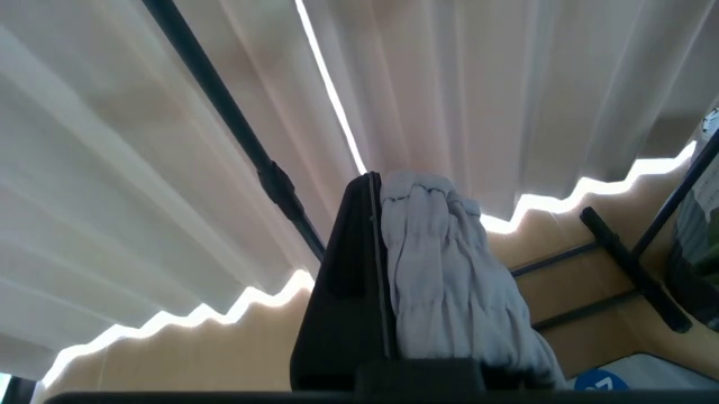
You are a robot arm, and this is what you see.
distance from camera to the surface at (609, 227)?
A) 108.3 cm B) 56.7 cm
A) 108.3 cm
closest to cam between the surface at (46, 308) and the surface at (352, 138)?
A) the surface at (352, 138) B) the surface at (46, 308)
A) the surface at (352, 138)
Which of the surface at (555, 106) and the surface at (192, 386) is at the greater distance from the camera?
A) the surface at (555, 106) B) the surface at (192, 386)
B) the surface at (192, 386)
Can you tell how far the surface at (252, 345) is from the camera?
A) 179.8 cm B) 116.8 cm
B) 116.8 cm
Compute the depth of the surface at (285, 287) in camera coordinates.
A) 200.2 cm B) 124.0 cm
B) 124.0 cm
